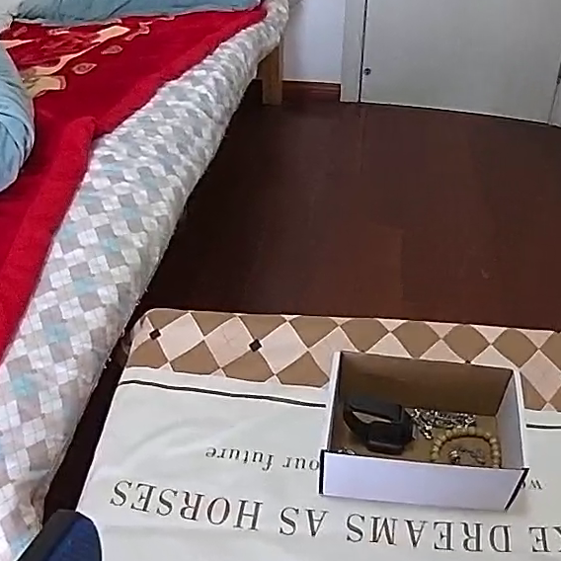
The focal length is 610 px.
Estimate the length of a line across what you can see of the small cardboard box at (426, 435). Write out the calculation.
Real size ≈ 14.4 cm
Opposite edges: (420, 506), (434, 360)
Size in the image = √((434 − 420)² + (506 − 360)²) = 147 px
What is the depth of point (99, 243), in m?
0.790
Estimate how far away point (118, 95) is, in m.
1.115
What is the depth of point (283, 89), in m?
2.306
